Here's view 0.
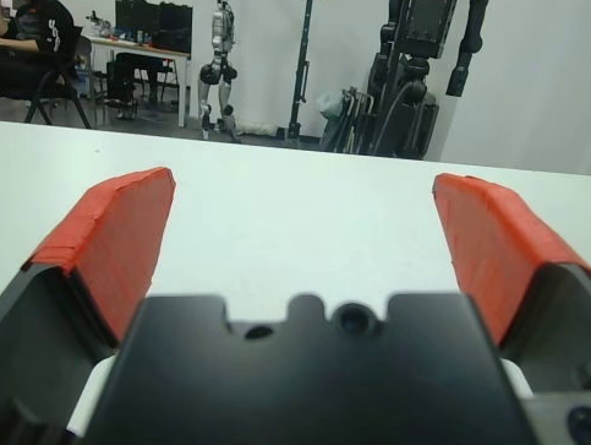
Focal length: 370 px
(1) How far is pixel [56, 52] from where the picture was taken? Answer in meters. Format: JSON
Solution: {"value_m": 2.18}
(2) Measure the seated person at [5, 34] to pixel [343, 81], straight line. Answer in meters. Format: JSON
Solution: {"value_m": 2.40}
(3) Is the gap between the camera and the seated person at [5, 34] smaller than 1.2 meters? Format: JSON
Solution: {"value": false}
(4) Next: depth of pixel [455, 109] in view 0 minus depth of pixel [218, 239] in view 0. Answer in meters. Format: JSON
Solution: {"value_m": 2.08}
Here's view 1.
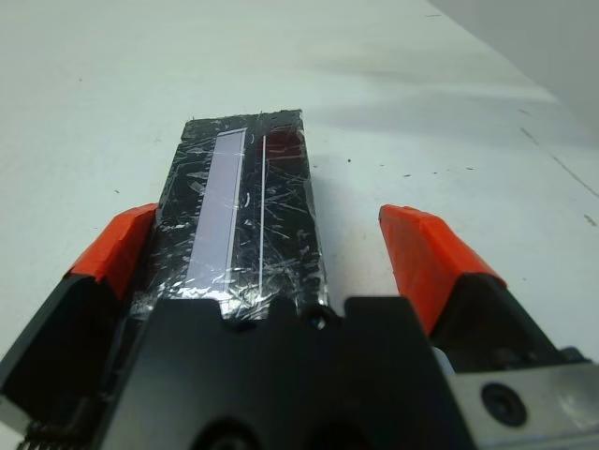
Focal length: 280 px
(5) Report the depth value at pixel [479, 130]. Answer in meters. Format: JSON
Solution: {"value_m": 0.18}
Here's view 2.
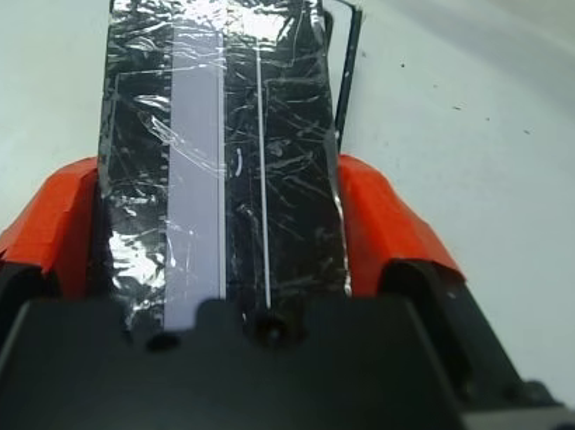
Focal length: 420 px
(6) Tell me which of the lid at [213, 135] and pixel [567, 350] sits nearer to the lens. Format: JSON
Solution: {"value": "lid at [213, 135]"}
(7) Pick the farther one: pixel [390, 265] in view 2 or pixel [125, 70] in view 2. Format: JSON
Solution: {"value": "pixel [125, 70] in view 2"}
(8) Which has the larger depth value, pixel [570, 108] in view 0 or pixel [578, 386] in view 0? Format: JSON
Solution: {"value": "pixel [570, 108] in view 0"}
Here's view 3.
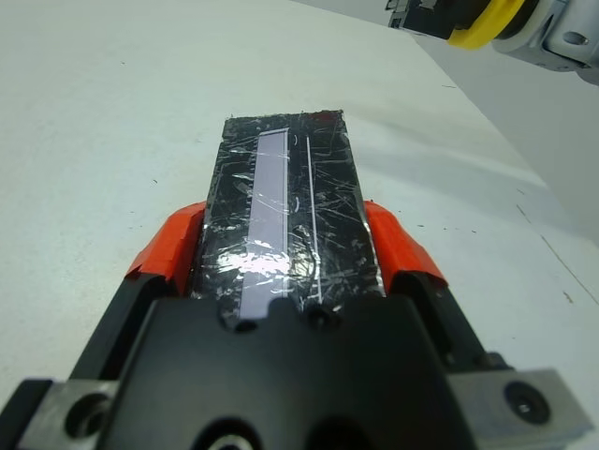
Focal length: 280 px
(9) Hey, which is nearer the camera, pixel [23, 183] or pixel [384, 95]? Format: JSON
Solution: {"value": "pixel [23, 183]"}
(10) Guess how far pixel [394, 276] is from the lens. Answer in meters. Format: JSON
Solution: {"value_m": 0.09}
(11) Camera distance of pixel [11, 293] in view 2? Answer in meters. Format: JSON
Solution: {"value_m": 0.07}
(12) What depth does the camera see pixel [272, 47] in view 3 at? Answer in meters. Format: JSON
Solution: {"value_m": 0.35}
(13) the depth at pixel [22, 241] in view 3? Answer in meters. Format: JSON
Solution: {"value_m": 0.13}
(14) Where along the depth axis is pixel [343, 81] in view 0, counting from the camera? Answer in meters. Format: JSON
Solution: {"value_m": 3.24}
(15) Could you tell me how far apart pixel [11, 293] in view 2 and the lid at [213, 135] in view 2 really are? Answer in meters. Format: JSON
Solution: {"value_m": 0.06}
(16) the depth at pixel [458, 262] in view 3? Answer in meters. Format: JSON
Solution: {"value_m": 0.16}
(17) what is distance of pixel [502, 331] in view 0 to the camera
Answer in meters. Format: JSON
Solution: {"value_m": 0.09}
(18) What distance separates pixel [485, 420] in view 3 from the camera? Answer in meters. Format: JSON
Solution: {"value_m": 0.04}
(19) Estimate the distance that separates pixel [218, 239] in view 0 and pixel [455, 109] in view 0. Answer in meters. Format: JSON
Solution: {"value_m": 2.49}
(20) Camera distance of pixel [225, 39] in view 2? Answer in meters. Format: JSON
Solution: {"value_m": 0.12}
